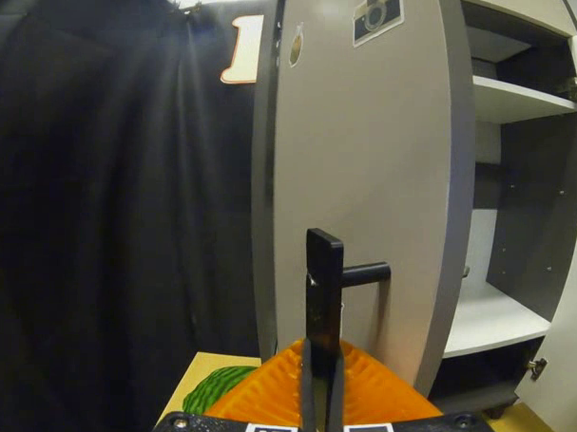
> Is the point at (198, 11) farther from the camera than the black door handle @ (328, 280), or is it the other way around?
The point at (198, 11) is farther.
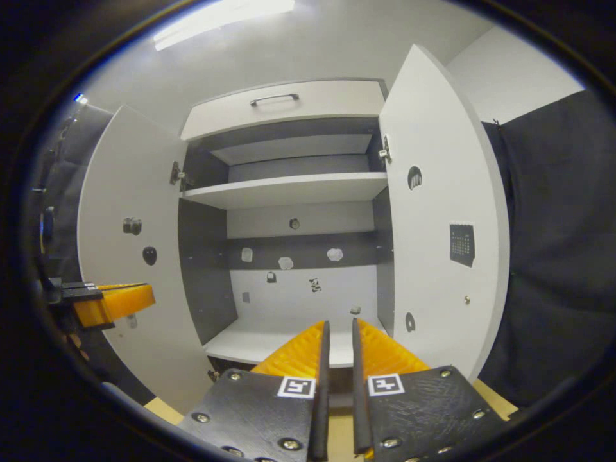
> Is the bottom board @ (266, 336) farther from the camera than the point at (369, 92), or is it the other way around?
The bottom board @ (266, 336) is farther.
